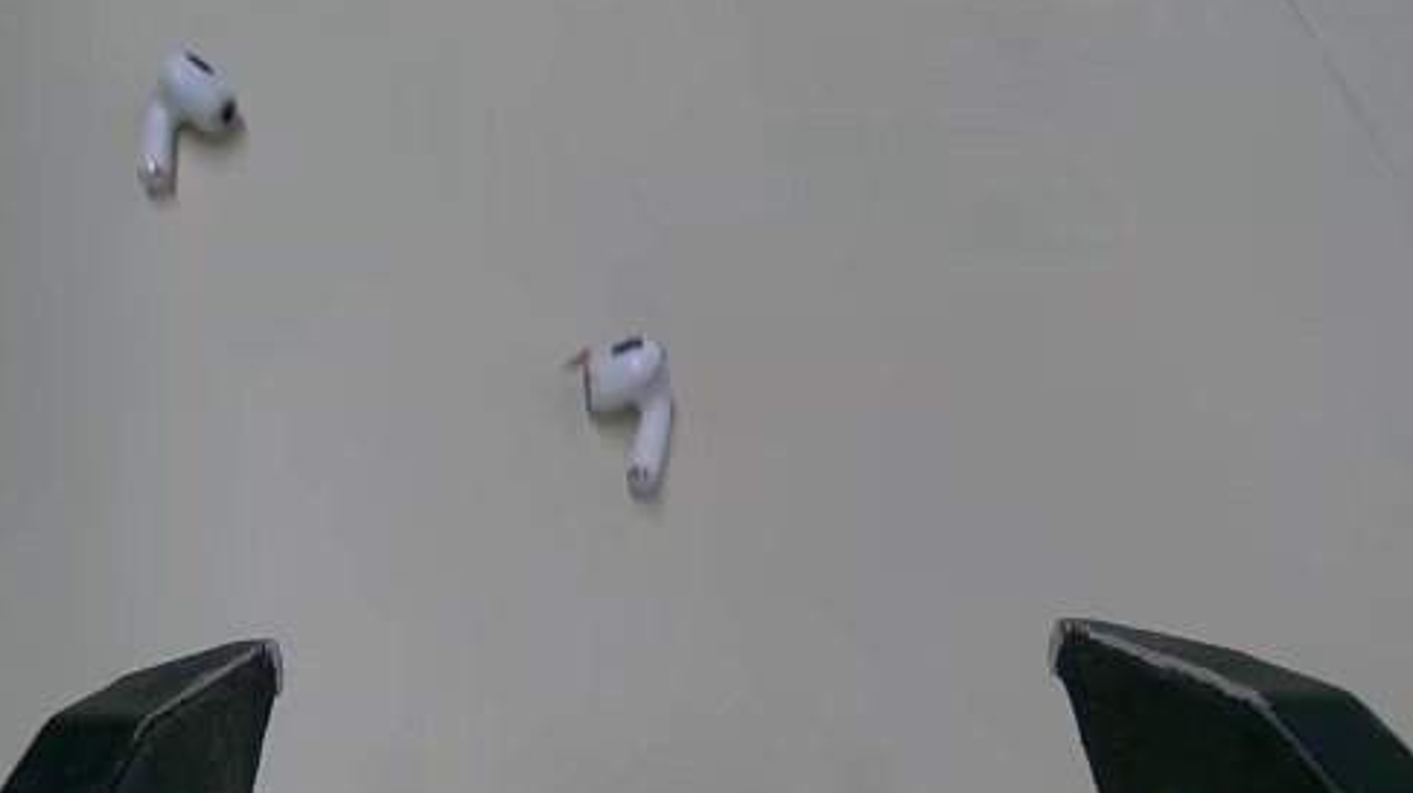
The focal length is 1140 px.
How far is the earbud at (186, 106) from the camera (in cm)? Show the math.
Real size ≈ 2.2 cm
Endpoints: (141, 151), (219, 76)
Size in pixels = √((219 - 141)² + (151 - 76)²) = 108 px
Depth = focal length × real size / size in pixels = 1140 × 2.2 / 108 = 23.2 cm
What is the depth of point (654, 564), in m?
0.210
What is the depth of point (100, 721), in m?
0.077
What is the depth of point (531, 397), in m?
0.222
